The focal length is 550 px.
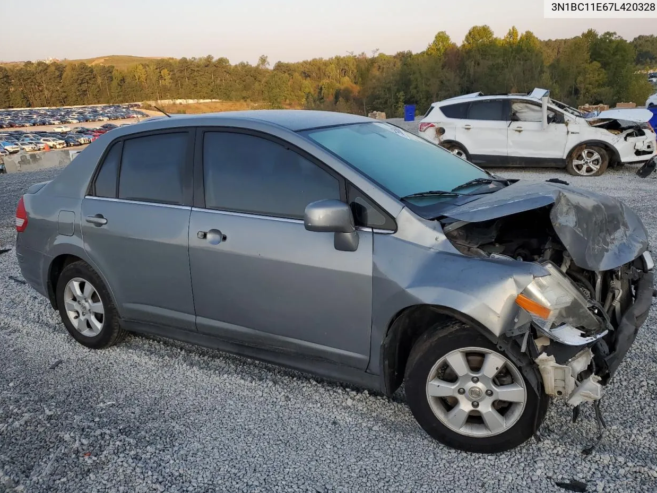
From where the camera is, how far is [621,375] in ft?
11.7

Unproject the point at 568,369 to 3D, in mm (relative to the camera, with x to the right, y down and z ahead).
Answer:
(1126, 576, 2581)

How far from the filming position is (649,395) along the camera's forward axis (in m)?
3.30

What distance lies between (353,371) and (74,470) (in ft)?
5.14

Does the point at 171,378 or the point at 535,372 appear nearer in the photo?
the point at 535,372

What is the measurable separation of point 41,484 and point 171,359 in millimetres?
1442

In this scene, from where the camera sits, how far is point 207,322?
3632mm

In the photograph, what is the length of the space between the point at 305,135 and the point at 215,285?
1105 millimetres

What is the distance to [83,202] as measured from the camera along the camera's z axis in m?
4.19

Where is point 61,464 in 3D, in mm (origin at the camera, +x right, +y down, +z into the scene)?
(-1433, 1169, 2951)

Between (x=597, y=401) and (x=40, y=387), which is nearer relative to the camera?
(x=597, y=401)

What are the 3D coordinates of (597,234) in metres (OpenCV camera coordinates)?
(1.46, -0.06, 2.98)

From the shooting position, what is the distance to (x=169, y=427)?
324 centimetres

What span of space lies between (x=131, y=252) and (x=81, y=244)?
58 centimetres

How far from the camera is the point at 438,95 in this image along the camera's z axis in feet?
149

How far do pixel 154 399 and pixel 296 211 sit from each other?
5.17ft

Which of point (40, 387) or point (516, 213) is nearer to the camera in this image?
point (516, 213)

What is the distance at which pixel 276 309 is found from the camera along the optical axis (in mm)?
3290

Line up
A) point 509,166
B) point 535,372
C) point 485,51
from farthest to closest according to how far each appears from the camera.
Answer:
point 485,51
point 509,166
point 535,372

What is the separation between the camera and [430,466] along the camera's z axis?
2.78 m

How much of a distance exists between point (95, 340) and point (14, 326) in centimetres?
121

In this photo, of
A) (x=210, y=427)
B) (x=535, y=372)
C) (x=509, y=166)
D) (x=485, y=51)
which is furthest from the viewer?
(x=485, y=51)

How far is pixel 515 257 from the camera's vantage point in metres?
3.08
